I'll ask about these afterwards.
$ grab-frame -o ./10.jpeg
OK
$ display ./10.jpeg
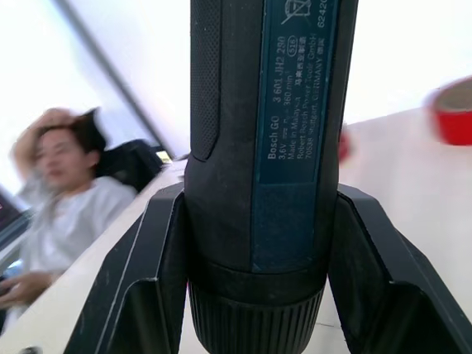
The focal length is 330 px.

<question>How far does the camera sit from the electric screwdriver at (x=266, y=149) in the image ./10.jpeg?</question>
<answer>6.4 centimeters</answer>
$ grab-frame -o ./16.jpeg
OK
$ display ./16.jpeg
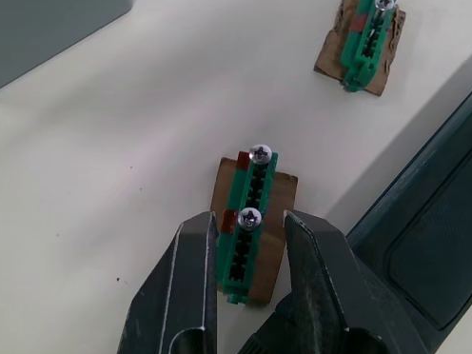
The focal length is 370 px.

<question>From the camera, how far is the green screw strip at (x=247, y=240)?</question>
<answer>11.4 centimeters</answer>
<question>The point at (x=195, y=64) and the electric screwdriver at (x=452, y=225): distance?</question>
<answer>10.4 centimeters</answer>
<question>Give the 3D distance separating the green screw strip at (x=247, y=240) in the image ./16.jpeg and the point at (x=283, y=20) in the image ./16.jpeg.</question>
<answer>9.4 centimeters</answer>
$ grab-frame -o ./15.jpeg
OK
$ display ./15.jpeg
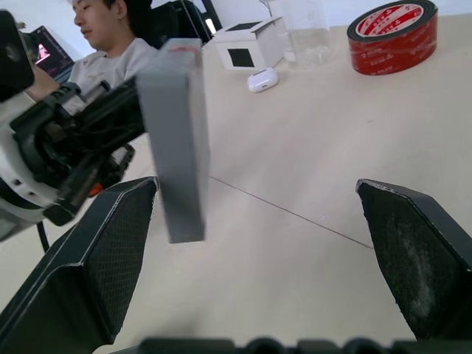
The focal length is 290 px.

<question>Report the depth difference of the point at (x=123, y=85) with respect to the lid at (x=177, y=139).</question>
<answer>3.7 centimeters</answer>
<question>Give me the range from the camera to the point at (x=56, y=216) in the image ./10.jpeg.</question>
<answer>98.4 centimeters</answer>
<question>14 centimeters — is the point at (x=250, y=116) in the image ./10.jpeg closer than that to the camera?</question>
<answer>yes</answer>
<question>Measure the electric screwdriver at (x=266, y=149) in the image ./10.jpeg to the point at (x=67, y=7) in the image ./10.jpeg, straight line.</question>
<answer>109.0 centimeters</answer>
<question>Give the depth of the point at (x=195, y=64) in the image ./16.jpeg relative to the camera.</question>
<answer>14.7 centimeters</answer>
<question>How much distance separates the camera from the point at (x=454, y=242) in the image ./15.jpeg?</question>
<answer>6.1 centimeters</answer>
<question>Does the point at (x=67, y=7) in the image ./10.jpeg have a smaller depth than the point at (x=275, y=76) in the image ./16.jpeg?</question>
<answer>no</answer>
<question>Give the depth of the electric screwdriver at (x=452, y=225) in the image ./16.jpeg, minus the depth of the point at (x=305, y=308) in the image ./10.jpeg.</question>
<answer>2.4 centimeters</answer>
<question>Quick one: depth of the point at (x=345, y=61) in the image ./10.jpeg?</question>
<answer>6.4 centimeters</answer>
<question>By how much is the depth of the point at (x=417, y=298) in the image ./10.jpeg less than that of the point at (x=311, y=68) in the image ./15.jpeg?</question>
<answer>42.1 centimeters</answer>
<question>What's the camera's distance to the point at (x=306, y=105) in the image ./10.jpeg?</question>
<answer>6.3 centimeters</answer>
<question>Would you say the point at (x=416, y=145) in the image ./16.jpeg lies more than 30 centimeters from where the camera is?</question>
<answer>no</answer>
